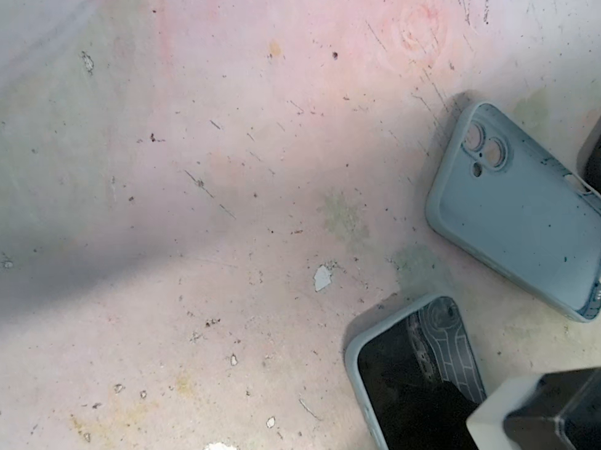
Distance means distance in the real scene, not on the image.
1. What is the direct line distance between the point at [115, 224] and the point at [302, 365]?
0.108 m
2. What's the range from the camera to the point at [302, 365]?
0.203 m
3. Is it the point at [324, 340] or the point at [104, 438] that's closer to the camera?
the point at [104, 438]
